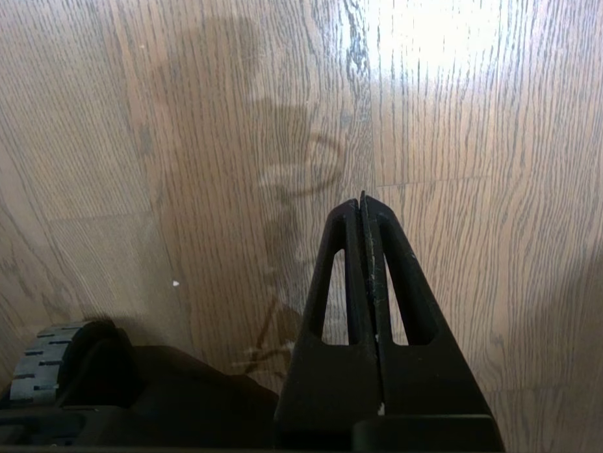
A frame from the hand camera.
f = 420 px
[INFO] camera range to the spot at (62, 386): 44 centimeters
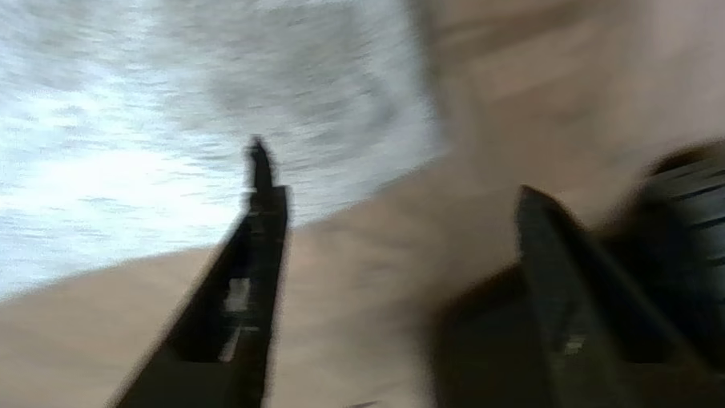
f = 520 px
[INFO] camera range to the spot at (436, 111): 31 centimeters
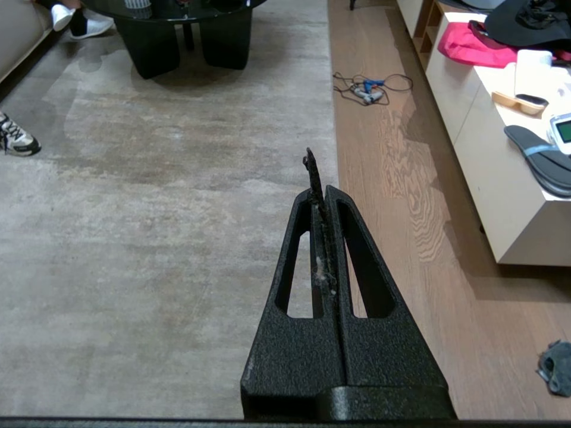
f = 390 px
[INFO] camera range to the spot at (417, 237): 138 centimeters
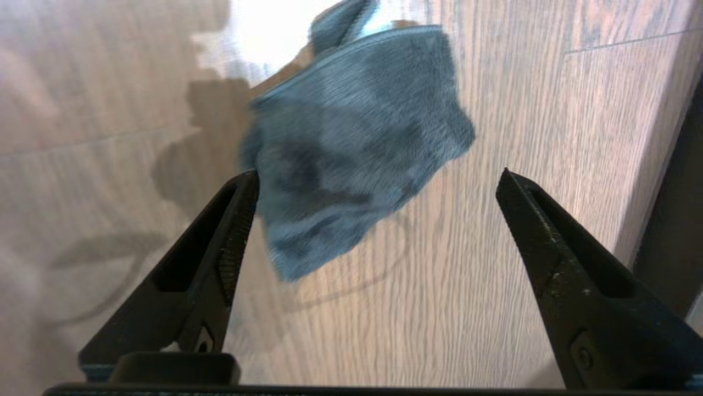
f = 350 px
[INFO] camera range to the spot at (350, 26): 20 centimeters
